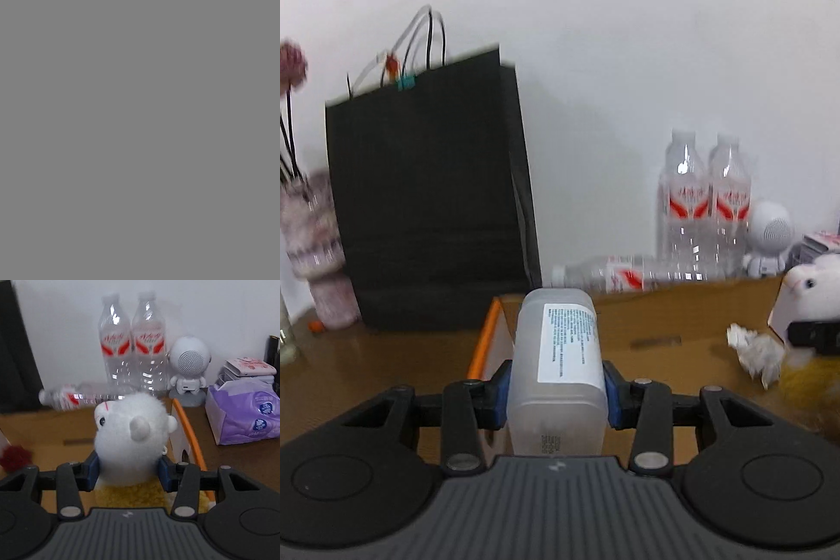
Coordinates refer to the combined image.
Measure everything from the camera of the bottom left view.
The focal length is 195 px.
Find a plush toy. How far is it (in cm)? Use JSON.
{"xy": [132, 432], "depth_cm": 11.4}
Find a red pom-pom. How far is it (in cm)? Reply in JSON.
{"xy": [14, 456], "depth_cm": 26.8}
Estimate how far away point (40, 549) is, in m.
0.037
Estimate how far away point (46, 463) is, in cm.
28.6
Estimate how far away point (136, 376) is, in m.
0.382
